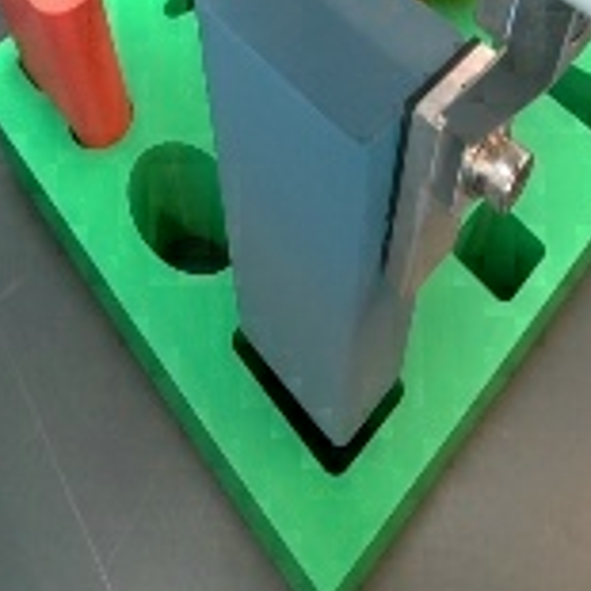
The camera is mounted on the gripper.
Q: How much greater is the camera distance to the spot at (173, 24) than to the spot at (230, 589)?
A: The spot at (173, 24) is 5.0 centimeters farther back.
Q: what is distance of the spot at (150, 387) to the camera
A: About 25.3 centimeters from the camera.
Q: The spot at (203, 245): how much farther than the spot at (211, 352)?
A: Estimated 7.7 centimeters.
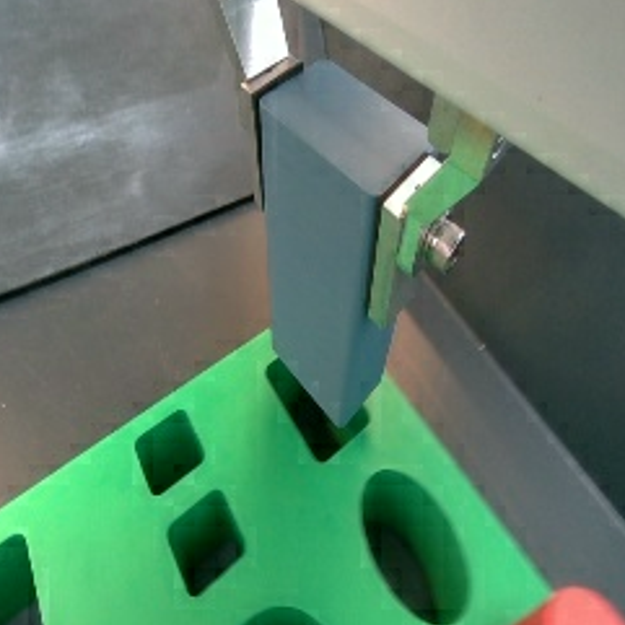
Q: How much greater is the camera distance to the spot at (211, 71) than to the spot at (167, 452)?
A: The spot at (211, 71) is 14.3 centimeters farther back.
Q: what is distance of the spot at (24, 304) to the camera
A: About 29.9 centimeters from the camera.
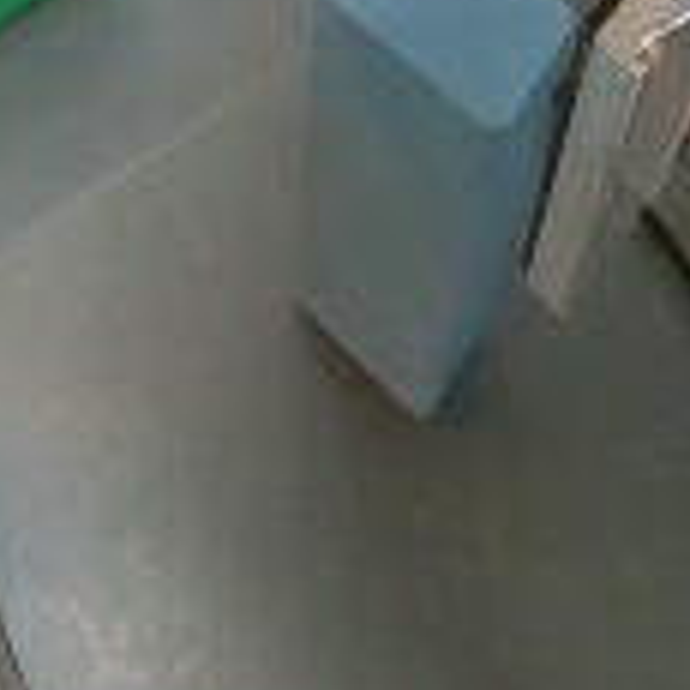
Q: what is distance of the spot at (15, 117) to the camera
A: About 29.5 centimeters from the camera.
